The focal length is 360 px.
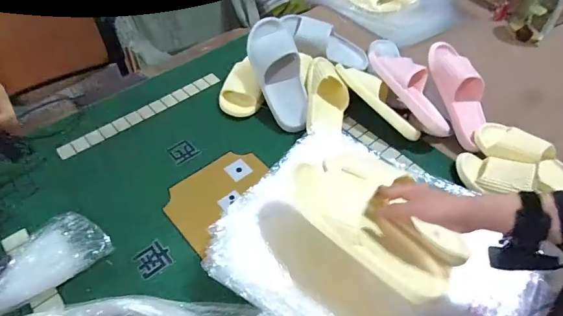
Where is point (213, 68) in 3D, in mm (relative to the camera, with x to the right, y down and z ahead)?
(-177, -233, 951)

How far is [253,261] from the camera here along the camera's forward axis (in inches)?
21.56

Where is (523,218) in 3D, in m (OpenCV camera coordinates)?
(0.288, 0.072, 0.433)

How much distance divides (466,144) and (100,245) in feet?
2.468

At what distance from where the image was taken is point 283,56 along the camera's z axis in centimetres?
79.2

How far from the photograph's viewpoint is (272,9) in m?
1.383

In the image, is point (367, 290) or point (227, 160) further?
point (227, 160)

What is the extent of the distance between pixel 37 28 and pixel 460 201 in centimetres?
117.9

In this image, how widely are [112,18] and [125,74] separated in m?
0.179

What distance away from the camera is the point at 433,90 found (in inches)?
32.62

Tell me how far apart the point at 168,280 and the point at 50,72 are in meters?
0.865

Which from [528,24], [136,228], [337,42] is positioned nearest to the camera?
[136,228]

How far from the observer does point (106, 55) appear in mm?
1179

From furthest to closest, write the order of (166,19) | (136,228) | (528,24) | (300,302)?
(166,19), (528,24), (136,228), (300,302)

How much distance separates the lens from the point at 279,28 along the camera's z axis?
2.716 feet

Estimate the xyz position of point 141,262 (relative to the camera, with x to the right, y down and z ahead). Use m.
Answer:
(-0.236, 0.176, 0.611)

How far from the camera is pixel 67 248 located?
598 mm

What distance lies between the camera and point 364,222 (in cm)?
52.8

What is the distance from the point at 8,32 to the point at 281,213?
97.5 centimetres

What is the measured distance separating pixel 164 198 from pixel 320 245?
0.314 m

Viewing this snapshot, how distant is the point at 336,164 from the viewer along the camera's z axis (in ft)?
1.996

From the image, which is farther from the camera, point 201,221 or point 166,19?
point 166,19

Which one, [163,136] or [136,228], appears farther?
[163,136]
